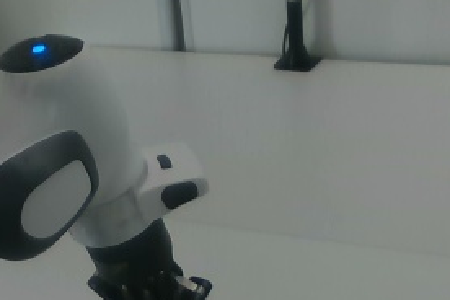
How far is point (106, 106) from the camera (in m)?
0.782
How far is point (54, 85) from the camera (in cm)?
74.7
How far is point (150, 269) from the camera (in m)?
0.887
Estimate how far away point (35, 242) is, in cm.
75.5
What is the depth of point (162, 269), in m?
0.896
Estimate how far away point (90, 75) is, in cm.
76.5
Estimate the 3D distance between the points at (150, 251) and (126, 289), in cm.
6.8
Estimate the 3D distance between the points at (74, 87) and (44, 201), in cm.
9.1
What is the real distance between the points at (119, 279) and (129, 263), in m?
0.023
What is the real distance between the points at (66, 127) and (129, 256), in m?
0.154
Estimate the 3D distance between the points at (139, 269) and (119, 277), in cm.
2.0
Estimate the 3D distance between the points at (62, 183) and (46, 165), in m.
0.020
